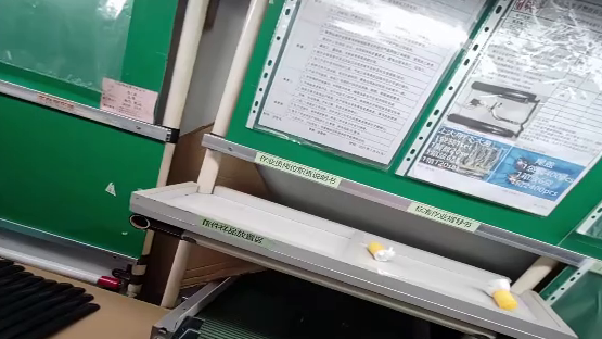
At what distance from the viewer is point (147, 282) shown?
0.739 m

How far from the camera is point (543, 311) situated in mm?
425

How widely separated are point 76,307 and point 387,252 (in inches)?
24.34

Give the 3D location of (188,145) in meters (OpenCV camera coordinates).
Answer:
(-0.205, -0.050, 0.686)

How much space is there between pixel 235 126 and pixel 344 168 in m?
0.187

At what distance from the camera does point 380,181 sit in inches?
20.84

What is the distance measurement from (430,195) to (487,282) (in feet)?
0.645

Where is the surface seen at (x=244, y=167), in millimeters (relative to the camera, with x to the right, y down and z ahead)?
(-100, -1, 655)

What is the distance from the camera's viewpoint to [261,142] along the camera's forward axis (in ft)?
1.851

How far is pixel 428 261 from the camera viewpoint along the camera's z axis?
52.8 centimetres

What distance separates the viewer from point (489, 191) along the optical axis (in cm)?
48.8

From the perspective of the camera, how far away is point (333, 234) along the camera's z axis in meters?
0.545

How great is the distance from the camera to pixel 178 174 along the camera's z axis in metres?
0.691

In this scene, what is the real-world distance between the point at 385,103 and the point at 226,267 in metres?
0.498

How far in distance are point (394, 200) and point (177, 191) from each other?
1.125 ft

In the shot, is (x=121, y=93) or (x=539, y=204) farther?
(x=121, y=93)

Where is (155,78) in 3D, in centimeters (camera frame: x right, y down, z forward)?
(-22.4, -17.3, 62.2)

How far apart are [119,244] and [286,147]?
448mm

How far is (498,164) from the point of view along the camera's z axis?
486 millimetres
